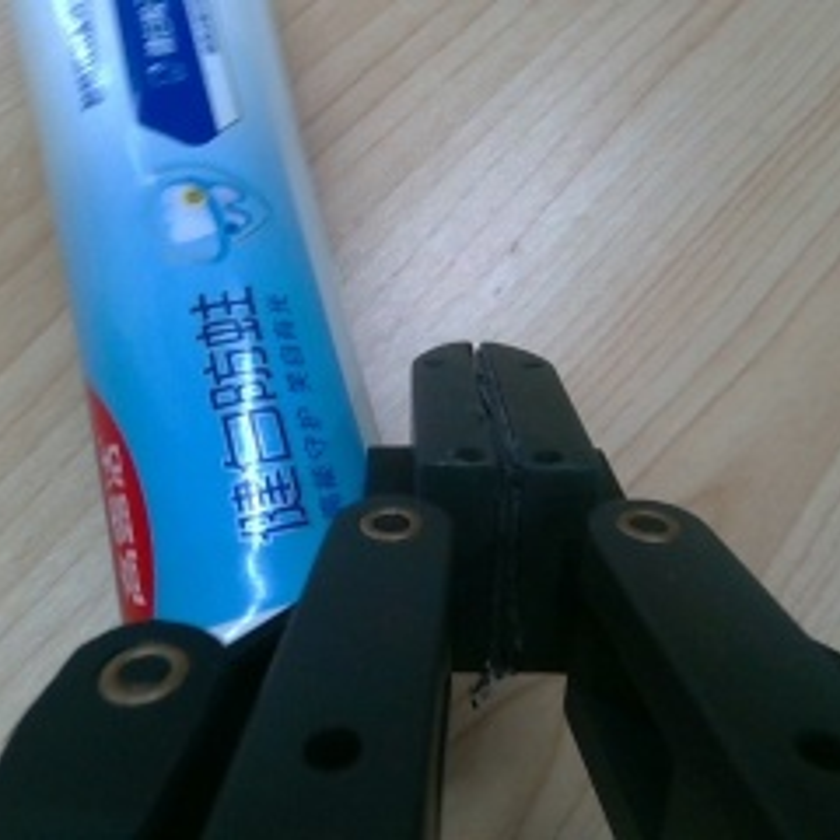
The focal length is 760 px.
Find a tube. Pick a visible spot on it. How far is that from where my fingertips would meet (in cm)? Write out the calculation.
Where the fingertips would meet: pixel (495, 433), depth ≈ 11.2 cm
Tube: pixel (194, 334), depth ≈ 9.3 cm
Forward = object depth - fingertip depth = 9.3 - 11.2 = -1.9 cm
Right of the fingertips ≈ -3.8 cm
Down from the fingertips ≈ -1.3 cm
Distance = sqrt(forward^2 + right^2 + down^2) = sqrt((-1.9)^2 + (-3.8)^2 + (-1.3)^2) = 4.4 cm
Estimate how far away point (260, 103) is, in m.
0.114
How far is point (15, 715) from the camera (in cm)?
11.2
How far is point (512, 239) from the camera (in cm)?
13.9
